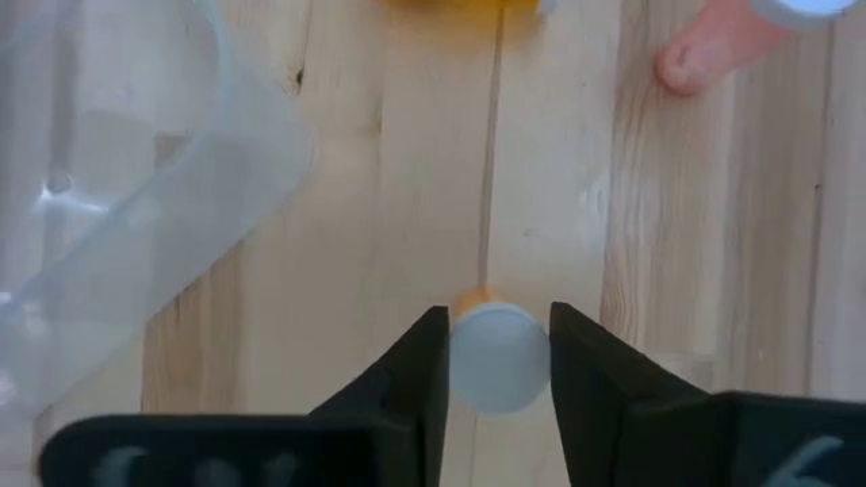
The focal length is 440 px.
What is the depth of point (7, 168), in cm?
17.8
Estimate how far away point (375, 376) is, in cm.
7.0
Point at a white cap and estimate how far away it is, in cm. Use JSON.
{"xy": [501, 344], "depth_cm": 10.5}
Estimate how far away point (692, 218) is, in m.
0.166
